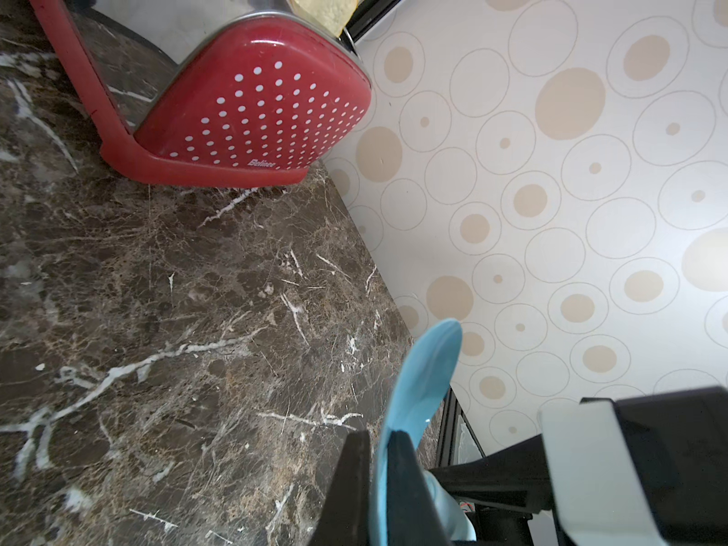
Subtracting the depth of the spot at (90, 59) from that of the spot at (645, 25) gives 20 cm.
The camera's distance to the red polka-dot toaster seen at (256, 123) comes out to 29 cm.
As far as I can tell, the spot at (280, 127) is 32 cm from the camera.
